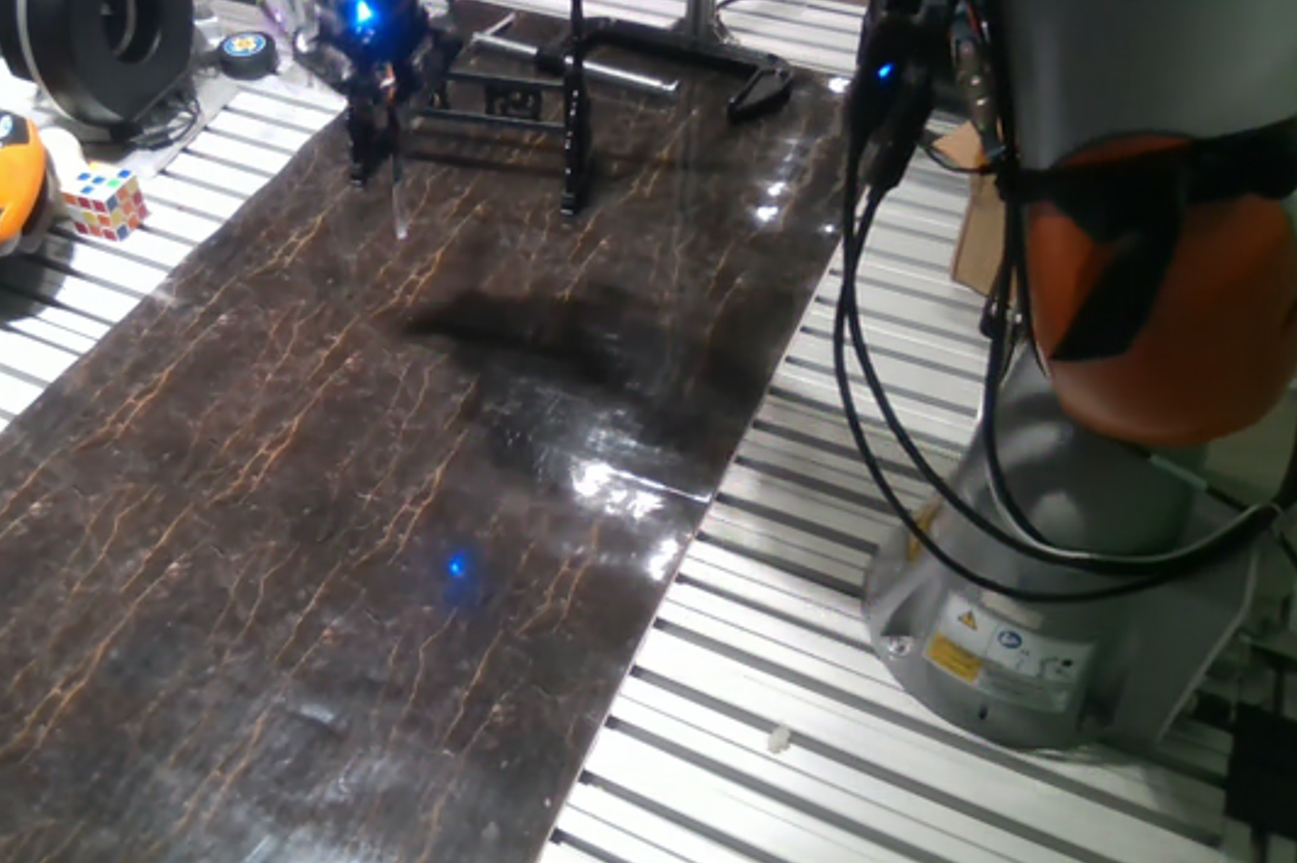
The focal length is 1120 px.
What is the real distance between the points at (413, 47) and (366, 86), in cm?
5.7
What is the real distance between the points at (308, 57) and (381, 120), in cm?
9.1
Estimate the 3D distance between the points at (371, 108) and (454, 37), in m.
0.104
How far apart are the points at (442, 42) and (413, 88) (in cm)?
5.5
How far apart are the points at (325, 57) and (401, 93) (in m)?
0.066
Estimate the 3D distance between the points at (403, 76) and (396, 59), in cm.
2.1
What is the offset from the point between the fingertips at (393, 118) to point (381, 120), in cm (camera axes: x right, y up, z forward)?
-0.8, -0.6, -1.4
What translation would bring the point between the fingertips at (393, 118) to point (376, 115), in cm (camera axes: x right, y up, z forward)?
-1.2, -0.4, -2.0
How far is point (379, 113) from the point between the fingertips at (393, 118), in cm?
2.5
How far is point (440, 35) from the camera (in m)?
0.853
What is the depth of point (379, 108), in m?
0.919
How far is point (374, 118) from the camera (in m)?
0.935
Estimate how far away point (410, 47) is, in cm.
85.4
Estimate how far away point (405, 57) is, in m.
0.864
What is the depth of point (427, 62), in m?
0.896
